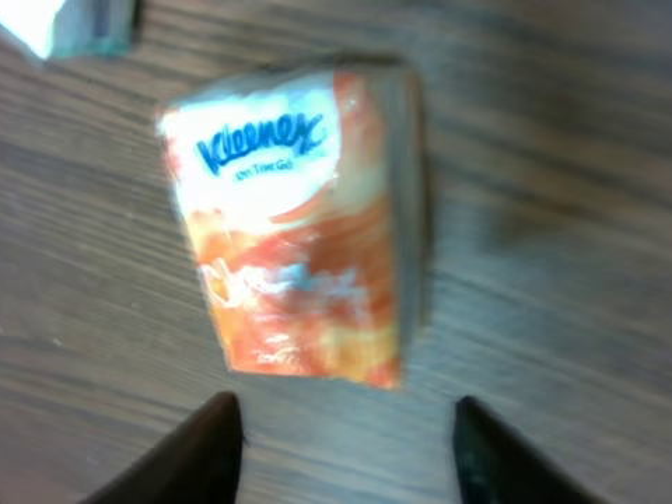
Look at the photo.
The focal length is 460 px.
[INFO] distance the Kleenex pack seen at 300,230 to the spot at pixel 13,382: 217 mm
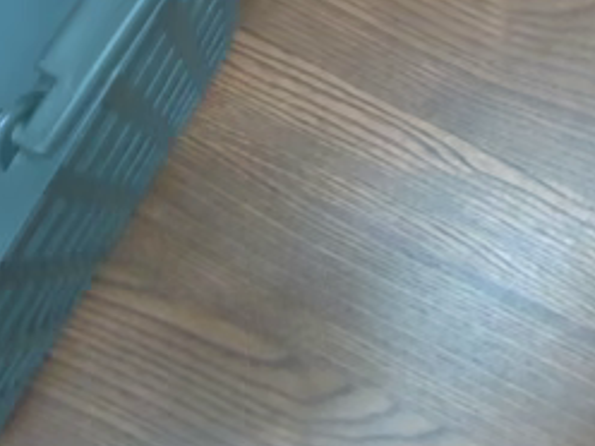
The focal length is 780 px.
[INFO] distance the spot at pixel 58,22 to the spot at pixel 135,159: 145 mm
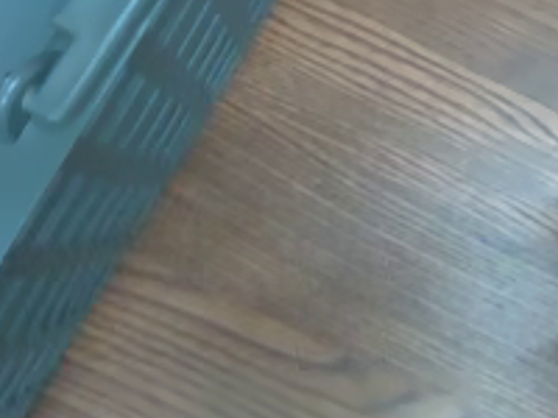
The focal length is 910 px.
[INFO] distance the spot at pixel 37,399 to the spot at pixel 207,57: 206 mm
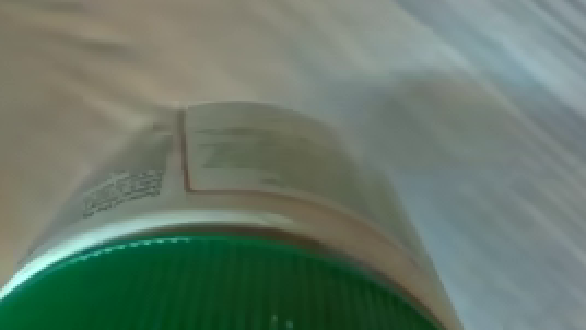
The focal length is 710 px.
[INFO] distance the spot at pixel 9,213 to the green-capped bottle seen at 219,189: 278 mm
